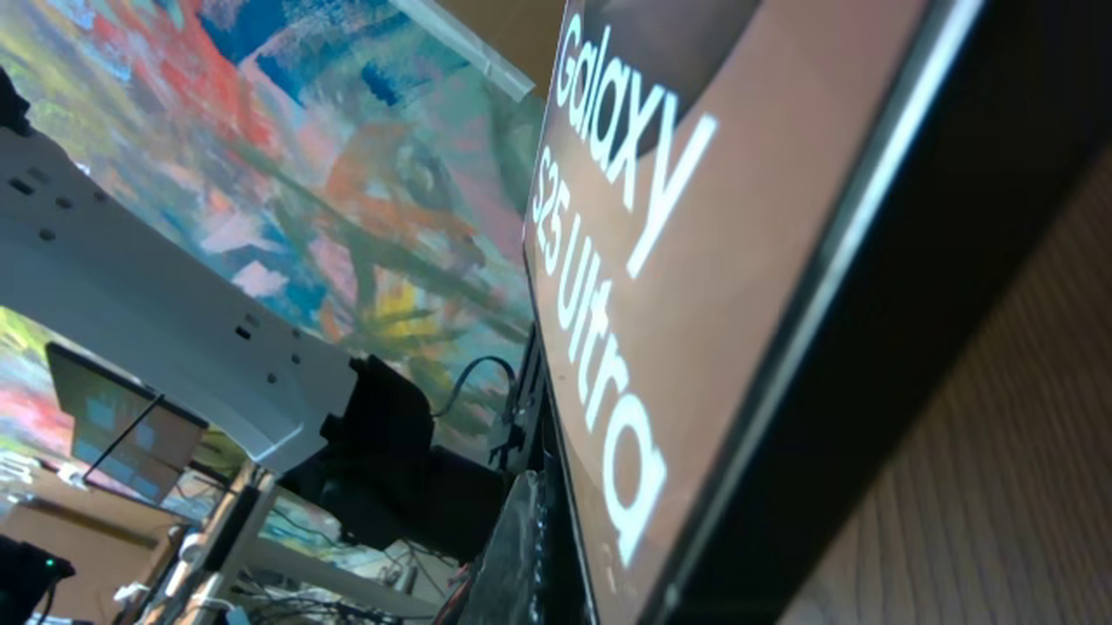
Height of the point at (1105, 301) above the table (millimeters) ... 0
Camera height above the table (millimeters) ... 219
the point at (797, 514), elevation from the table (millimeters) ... 178
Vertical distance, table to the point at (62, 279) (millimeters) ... 282
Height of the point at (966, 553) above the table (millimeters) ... 0
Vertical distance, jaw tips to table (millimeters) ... 162
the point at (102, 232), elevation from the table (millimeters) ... 282
